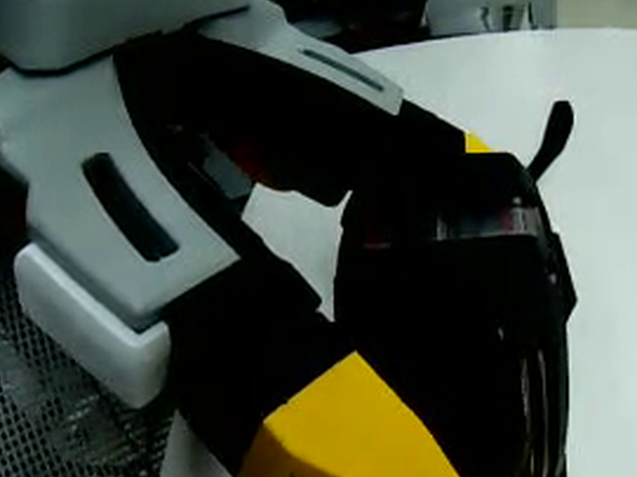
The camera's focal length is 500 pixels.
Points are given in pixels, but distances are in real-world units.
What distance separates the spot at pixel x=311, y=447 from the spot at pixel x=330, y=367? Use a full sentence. As the crow flies, the spot at pixel x=311, y=447 to the spot at pixel x=330, y=367 is 0.5 inches.
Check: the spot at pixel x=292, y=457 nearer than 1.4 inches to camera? nope
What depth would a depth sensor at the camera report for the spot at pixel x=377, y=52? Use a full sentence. The camera depth at the spot at pixel x=377, y=52 is 18.2 inches.
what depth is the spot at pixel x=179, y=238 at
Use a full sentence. Along the camera's viewing axis, the spot at pixel x=179, y=238 is 3.5 inches out.
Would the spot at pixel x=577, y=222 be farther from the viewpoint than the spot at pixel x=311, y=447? yep
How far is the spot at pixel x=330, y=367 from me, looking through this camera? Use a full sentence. The camera depth at the spot at pixel x=330, y=367 is 3.1 inches.
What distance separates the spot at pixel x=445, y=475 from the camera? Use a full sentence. The estimated depth of the spot at pixel x=445, y=475 from the camera is 2.9 inches.
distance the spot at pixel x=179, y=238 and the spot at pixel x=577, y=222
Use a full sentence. Taking depth into account, the spot at pixel x=179, y=238 and the spot at pixel x=577, y=222 are 6.9 inches apart.
